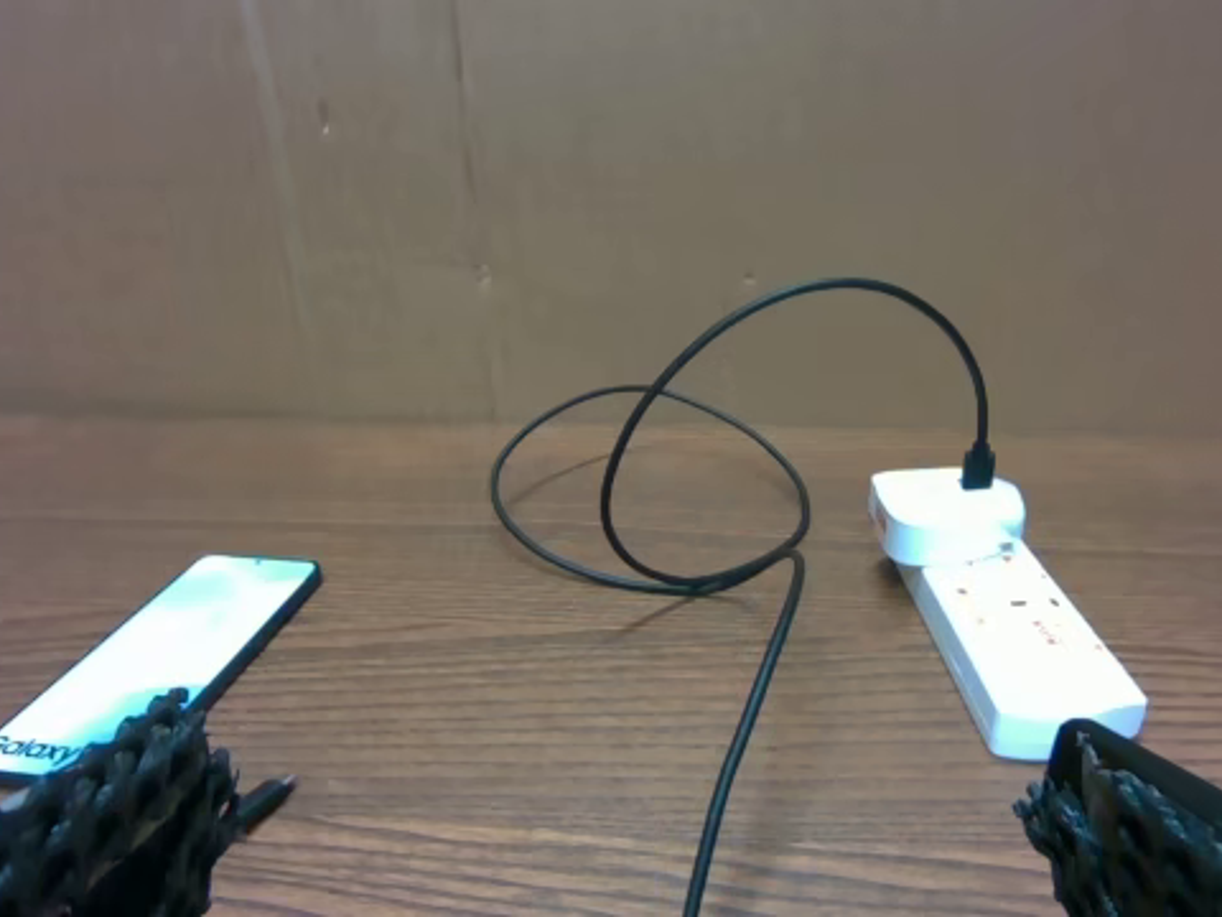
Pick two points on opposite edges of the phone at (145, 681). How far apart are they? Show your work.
Real size ~ 15.6 cm
Edge pixels: (29, 781), (291, 558)
Size in pixels = sqrt((291 - 29)**2 + (781 - 558)**2) = 344 px
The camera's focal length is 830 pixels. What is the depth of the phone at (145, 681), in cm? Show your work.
Depth = focal length * real size / size in pixels = 830 * 15.6 / 344 = 37.6 cm
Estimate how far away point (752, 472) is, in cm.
55.8
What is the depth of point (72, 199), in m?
0.60
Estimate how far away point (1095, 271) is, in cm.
55.5
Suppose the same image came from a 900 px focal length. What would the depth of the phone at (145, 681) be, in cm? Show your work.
Depth = focal length * real size / size in pixels = 900 * 15.6 / 344 = 40.8 cm
